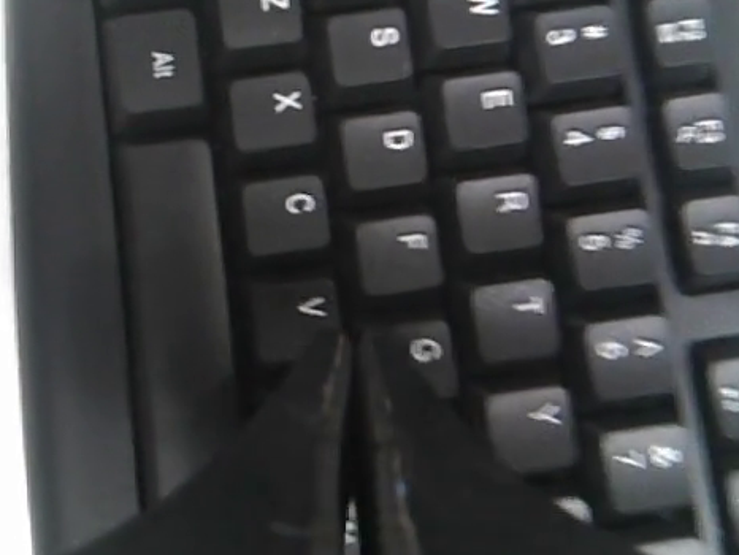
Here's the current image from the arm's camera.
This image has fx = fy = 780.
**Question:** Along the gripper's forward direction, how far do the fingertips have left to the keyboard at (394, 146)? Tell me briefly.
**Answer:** Around 34mm to go.

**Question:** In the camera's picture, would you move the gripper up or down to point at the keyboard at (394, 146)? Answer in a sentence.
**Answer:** The gripper should go up.

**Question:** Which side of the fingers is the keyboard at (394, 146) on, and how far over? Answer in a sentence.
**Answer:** My estimate is 8mm right.

